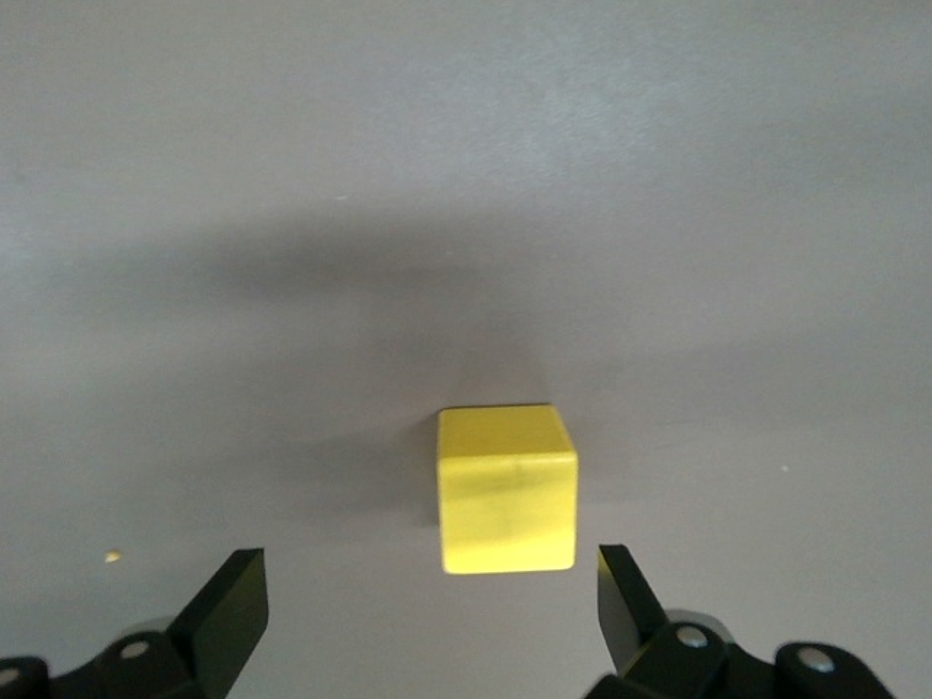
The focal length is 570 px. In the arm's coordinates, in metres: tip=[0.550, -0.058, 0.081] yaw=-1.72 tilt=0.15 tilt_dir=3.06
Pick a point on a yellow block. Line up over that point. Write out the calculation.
Yellow block: pixel (506, 459)
Spot straight below the gripper: (437, 486)
Gap right in the picture: about 0.025 m
Gap up in the picture: about 0.010 m
Picture right, in the arm's axes = (cos(yaw), sin(yaw)) = (cos(-1.72), sin(-1.72)) = (-0.149, -0.989)
Picture up, in the arm's axes = (-sin(yaw), cos(yaw)) = (0.989, -0.149)
Move = gap right * picture right + gap up * picture up = 0.025 * (-0.149, -0.989) + 0.010 * (0.989, -0.149) = (0.006, -0.026) m
New position = tip + move = (0.550, -0.058) + (0.006, -0.026) = (0.556, -0.084) m
Distance to move = sqrt(0.006^2 + (-0.026)^2) = 0.027 m
Already lined up (within 0.02 m)? 0.027 >= 0.02, so no
